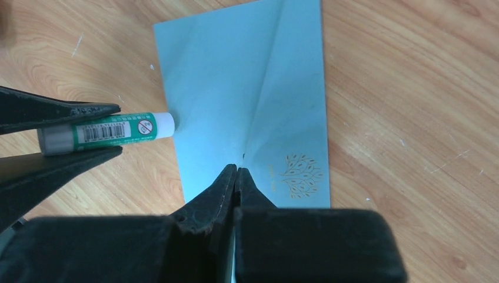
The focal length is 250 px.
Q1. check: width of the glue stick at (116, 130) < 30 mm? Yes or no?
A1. yes

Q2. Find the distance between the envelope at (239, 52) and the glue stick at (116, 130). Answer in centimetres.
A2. 8.8 cm

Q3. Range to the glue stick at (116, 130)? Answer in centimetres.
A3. 14.5 cm

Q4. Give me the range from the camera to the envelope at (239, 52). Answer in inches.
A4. 6.3 in

